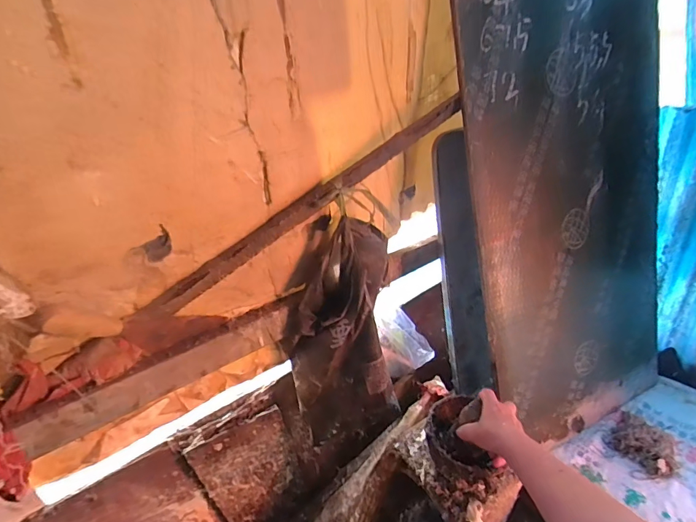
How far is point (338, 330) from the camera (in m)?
0.616
